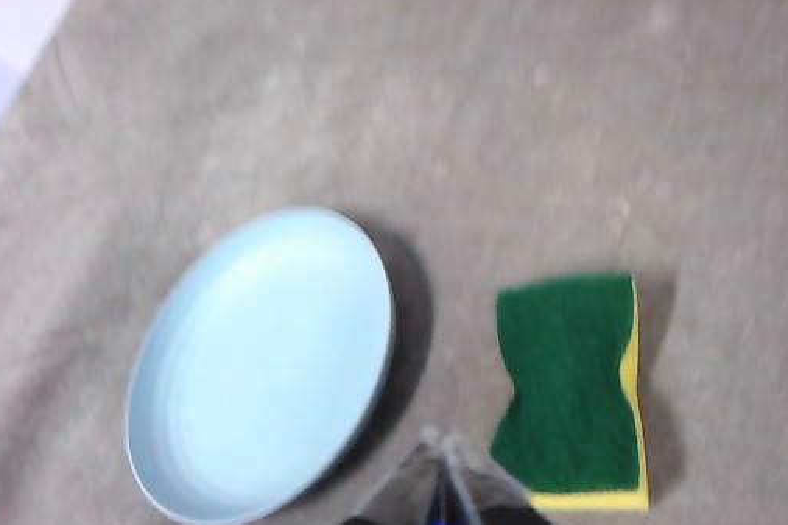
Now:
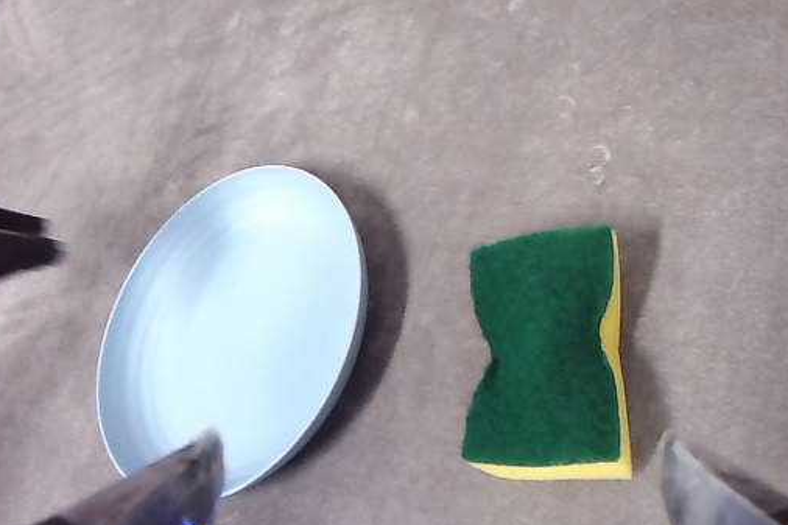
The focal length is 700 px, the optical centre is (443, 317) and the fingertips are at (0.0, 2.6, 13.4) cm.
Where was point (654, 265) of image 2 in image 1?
[671, 311]
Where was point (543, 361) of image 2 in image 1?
[566, 397]
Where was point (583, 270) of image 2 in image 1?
[604, 314]
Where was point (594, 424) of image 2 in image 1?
[614, 457]
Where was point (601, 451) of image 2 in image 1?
[621, 482]
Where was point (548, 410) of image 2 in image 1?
[571, 443]
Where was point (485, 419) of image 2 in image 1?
[508, 450]
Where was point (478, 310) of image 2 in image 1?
[503, 348]
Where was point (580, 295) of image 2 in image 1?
[601, 338]
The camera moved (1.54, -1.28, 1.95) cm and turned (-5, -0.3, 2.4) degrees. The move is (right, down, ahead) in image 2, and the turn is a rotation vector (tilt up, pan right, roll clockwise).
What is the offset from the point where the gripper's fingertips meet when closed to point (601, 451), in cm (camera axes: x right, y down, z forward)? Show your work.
Same point in image 1: (621, 482)
Lens distortion: small
Corrected for the turn = (621, 482) rotated by (5, 0.3, -2.4) degrees = (627, 411)
Disparity in y = 411 − 451 = -40 px
Pixels from centre = 411 − 317 = 94 px
Depth = (focal length × move down − pixels from centre × move ahead) / disparity = (700 × (-1.28) − 94 × 1.95) / (-40) = (-896 − 183.3) / (-40) = -1079.3 / (-40) = 27.0 cm
Right of the camera = (x − centre x) × depth / focal length = (601 − 443) × 27.0 / 700 = 6.1 cm
Down from the camera = (y − centre y) × depth / focal length = (451 − 317) × 27.0 / 700 = 5.2 cm
Offset = (right, down, depth) − fingertips = (6.1, 5.2, 27.0) − (0.0, 2.6, 13.4) = (6.1, 2.6, 13.6) cm
Would closing now pinch that exact spot? no
